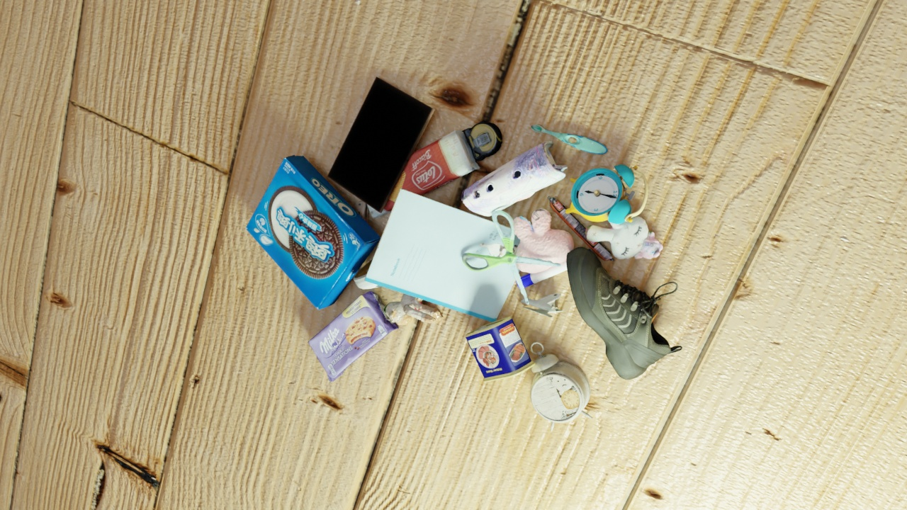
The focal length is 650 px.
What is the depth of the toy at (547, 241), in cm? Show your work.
Endpoints: (542, 208), (542, 271)
Physical size ~ 10.7 cm
Size in the image = 271 - 208 = 63 px
Distance = focal length * physical size / size in the image = 650 * 10.7 / 63 = 110.4 cm
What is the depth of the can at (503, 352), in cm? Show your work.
Endpoints: (487, 324), (511, 375)
Physical size ~ 10.0 cm
Size in the image = sqrt((511 - 487)**2 + (375 - 324)**2) = 56 px
Distance = focal length * physical size / size in the image = 650 * 10.0 / 56 = 116.1 cm
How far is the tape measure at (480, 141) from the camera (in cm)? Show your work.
Endpoints: (469, 146), (500, 131)
Physical size ~ 6.1 cm
Size in the image = sqrt((500 - 469)**2 + (146 - 131)**2) = 34 px
Distance = focal length * physical size / size in the image = 650 * 6.1 / 34 = 116.6 cm
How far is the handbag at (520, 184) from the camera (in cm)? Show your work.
Endpoints: (467, 209), (554, 160)
Physical size ~ 16.5 cm
Size in the image = sqrt((554 - 467)**2 + (209 - 160)**2) = 100 px
Distance = focal length * physical size / size in the image = 650 * 16.5 / 100 = 107.2 cm
